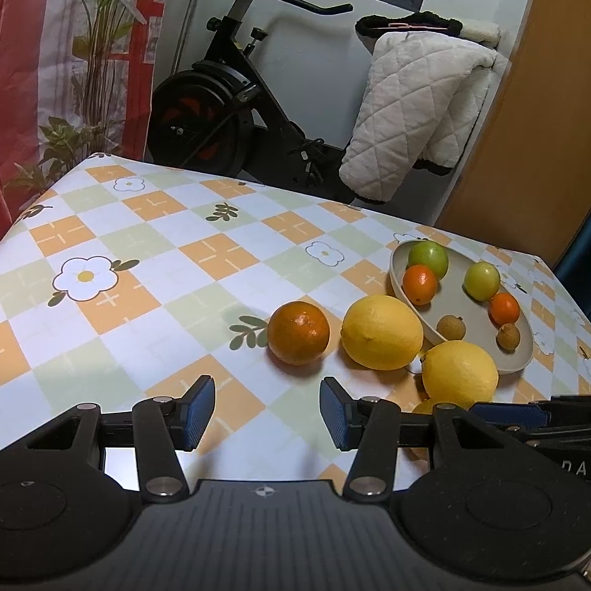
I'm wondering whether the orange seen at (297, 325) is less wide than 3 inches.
Yes.
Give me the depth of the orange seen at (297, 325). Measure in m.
About 0.23 meters.
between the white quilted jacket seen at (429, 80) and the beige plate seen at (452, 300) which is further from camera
The white quilted jacket, by depth.
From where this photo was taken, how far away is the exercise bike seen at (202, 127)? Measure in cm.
Roughly 110 centimeters from the viewpoint.
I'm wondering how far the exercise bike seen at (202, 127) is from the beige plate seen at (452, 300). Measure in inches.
~42 inches
